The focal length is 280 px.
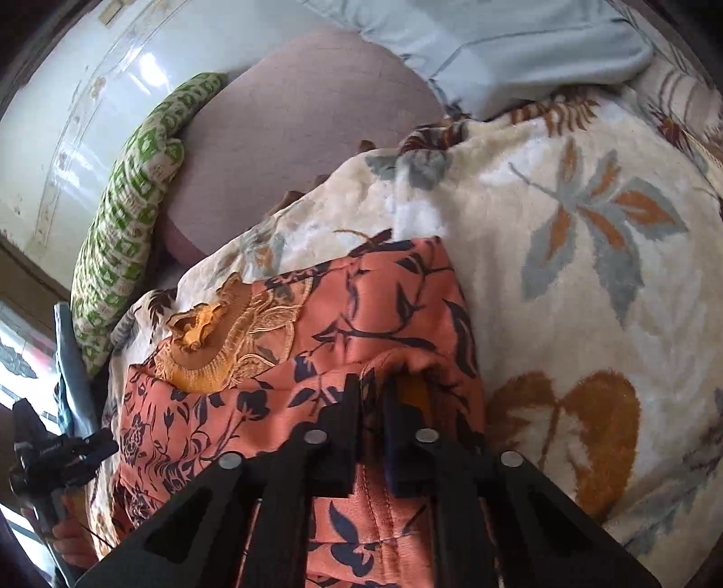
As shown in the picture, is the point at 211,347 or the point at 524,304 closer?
the point at 524,304

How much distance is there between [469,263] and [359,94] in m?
0.269

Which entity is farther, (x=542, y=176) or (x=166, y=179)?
(x=166, y=179)

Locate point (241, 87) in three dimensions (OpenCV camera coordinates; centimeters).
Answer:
(-18.7, -33.4, 28.8)

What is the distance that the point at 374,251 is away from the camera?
0.536ft

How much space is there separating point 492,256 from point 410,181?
0.090m

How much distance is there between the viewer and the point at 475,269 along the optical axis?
0.170m

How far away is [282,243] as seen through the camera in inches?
11.30

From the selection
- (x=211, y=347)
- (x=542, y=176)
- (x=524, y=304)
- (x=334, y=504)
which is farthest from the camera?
(x=211, y=347)

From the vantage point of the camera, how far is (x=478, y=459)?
0.070 metres

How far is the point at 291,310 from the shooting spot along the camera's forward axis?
21.3 centimetres

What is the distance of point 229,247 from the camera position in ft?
1.117

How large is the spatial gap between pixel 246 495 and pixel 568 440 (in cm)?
14.4

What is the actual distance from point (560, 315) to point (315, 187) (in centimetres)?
29.7

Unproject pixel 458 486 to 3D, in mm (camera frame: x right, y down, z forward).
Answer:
(24, 45, 58)

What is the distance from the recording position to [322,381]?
0.491 ft

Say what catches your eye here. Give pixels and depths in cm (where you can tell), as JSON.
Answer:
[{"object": "white wall", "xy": [91, 91]}, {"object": "garment", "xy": [361, 308], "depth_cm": 14.4}]

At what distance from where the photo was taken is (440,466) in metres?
0.066
